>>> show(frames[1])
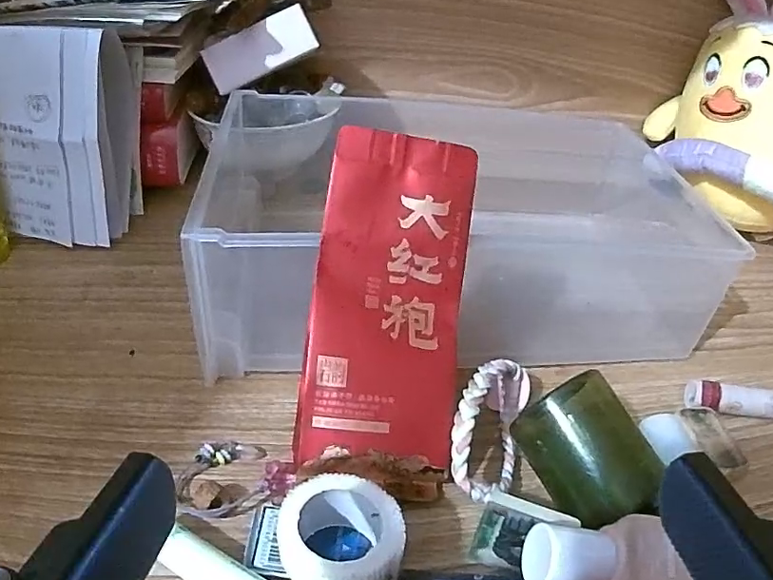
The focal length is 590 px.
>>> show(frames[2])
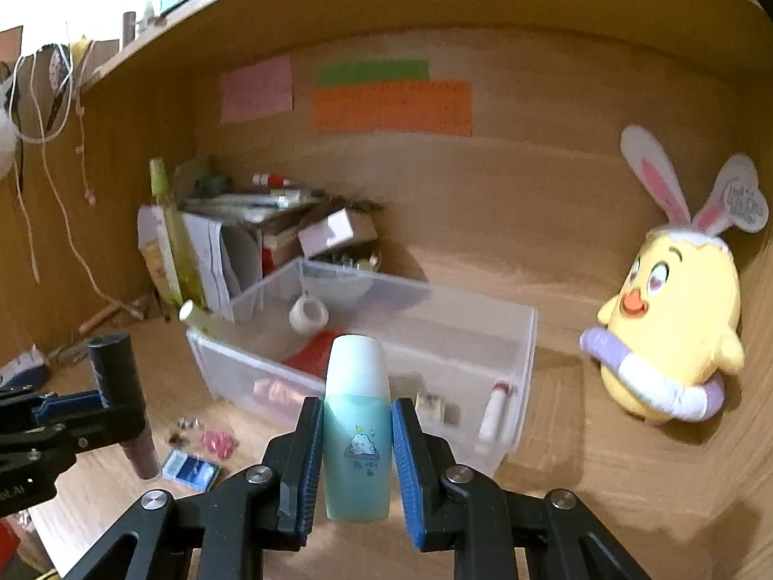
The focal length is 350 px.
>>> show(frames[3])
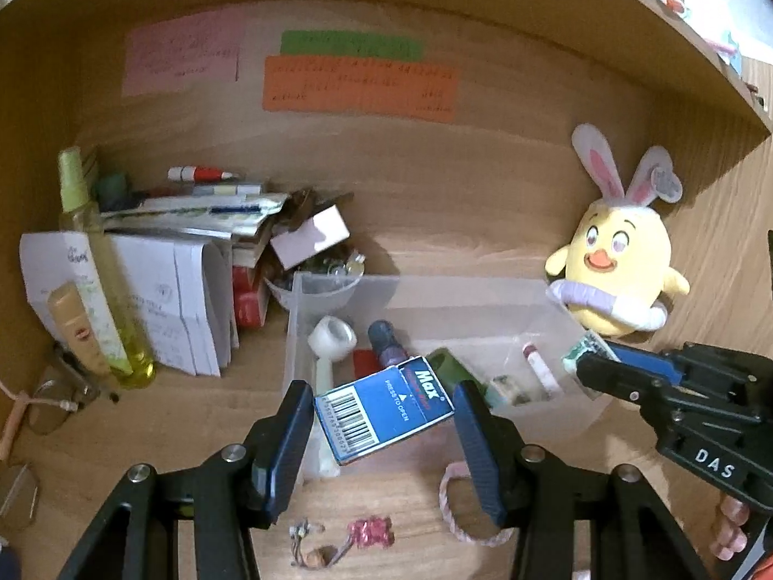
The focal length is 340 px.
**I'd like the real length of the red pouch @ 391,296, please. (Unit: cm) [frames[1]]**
11.5 cm

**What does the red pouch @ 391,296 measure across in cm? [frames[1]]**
5.5 cm

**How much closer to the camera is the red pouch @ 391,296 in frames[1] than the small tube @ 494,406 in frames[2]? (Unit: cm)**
5.1 cm

